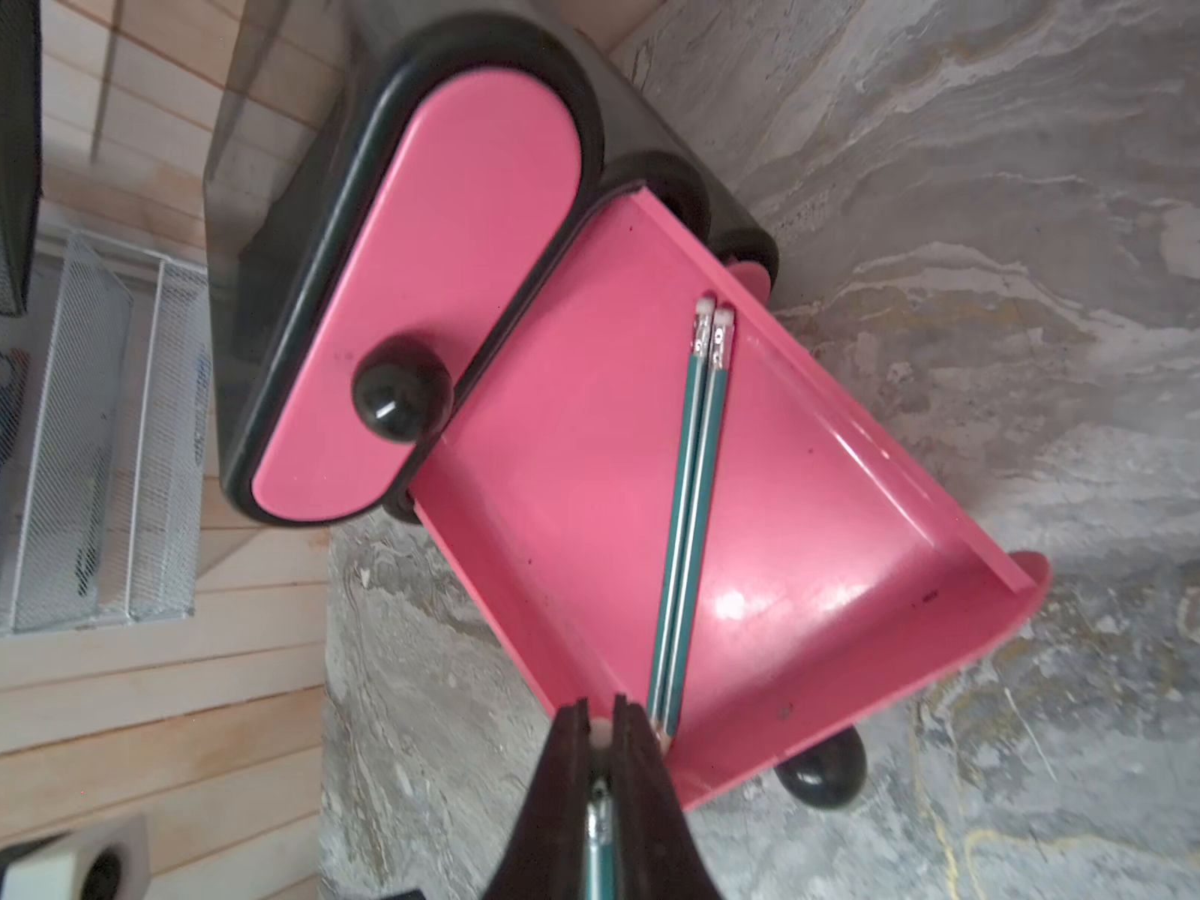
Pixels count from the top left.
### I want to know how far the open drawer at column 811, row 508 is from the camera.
About 17.7 centimetres

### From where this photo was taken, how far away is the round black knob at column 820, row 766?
About 16.2 centimetres

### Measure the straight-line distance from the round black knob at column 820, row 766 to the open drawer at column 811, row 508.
About 7.8 centimetres

